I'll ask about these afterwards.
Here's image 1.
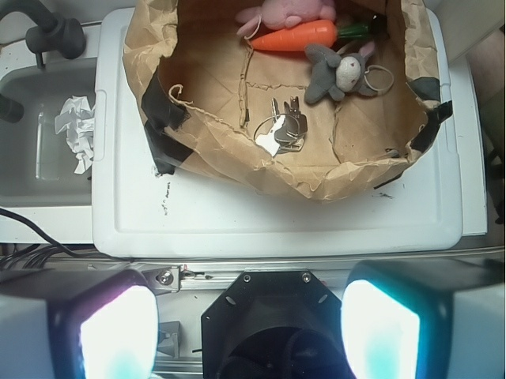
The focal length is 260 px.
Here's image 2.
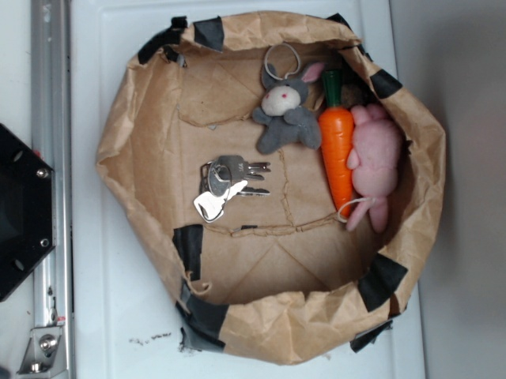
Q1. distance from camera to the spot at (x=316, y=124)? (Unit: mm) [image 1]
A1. 291

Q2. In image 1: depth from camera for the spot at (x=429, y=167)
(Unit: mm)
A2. 283

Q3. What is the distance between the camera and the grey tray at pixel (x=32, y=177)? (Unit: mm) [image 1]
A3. 302

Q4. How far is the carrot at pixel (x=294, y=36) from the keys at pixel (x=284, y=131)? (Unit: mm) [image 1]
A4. 100

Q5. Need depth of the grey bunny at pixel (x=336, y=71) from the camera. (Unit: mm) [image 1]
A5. 255

